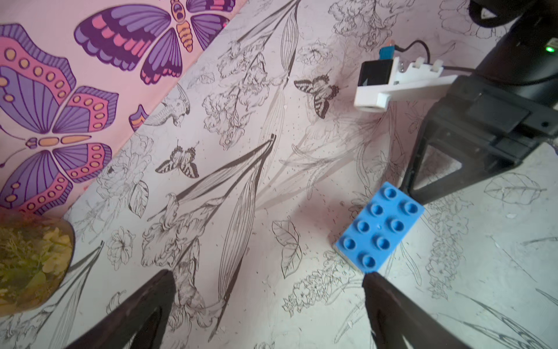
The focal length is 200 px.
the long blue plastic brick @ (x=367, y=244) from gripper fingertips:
9cm
